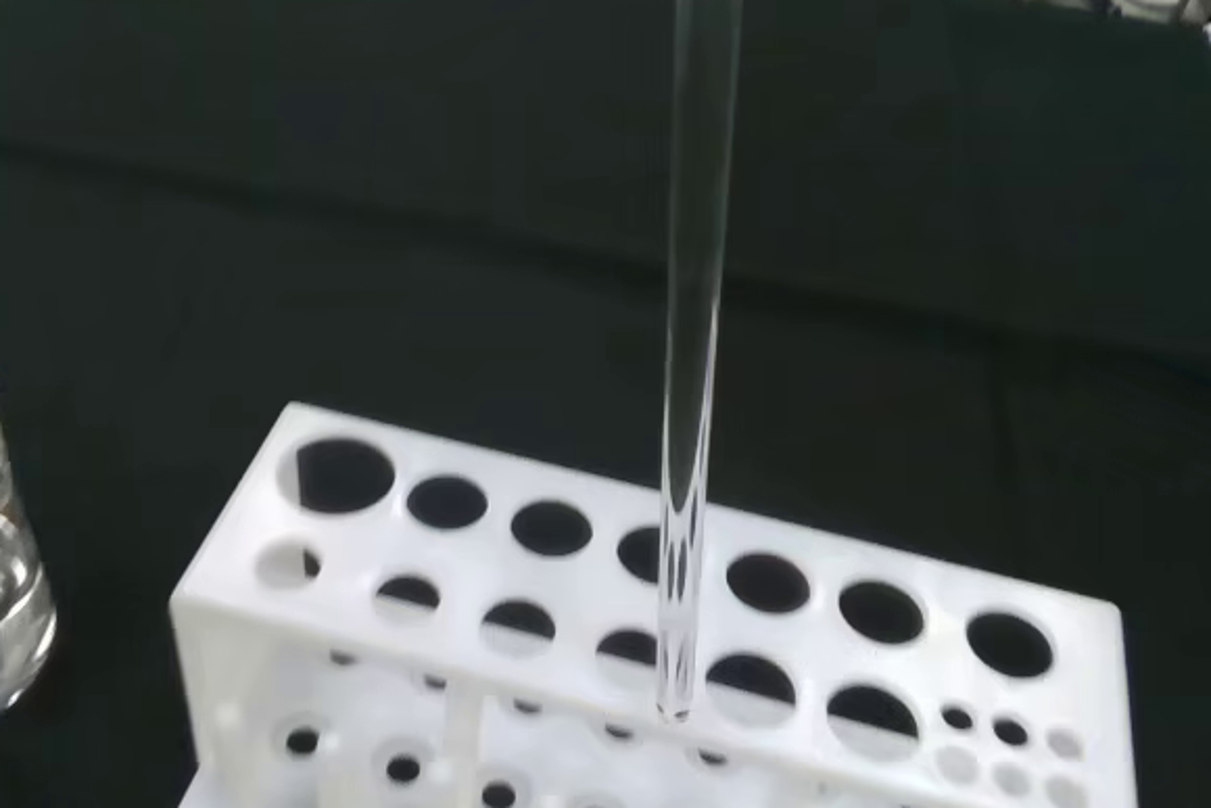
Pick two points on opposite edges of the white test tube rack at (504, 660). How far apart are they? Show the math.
Physical span ≈ 23.5 cm
Edge pixels: (172, 615), (1120, 615)
Apparent span = 1120 − 172 = 948 px
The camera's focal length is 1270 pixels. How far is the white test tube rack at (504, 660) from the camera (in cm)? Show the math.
Depth = focal length × physical span / apparent span = 1270 × 23.5 / 948 = 31.5 cm
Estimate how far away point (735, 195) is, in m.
0.602
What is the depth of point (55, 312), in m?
0.505
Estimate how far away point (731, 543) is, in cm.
33.0
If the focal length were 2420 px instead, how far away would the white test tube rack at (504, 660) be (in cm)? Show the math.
Depth = focal length × physical span / apparent span = 2420 × 23.5 / 948 = 60.0 cm
